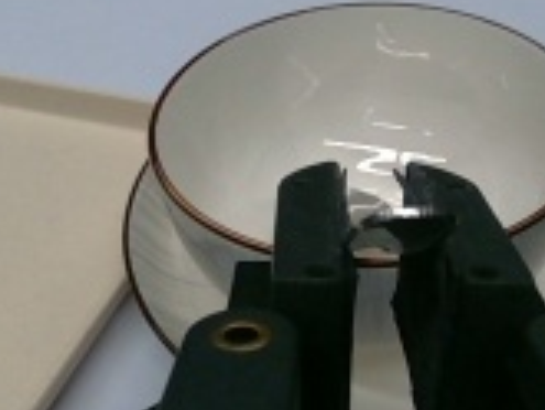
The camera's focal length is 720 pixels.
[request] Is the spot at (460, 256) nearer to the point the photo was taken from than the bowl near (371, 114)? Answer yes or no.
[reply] yes
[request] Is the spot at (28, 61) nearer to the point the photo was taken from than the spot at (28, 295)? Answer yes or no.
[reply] no
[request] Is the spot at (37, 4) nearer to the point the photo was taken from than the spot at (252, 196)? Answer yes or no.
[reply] no
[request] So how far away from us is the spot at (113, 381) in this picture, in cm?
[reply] 24 centimetres
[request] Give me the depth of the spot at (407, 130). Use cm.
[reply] 27 centimetres
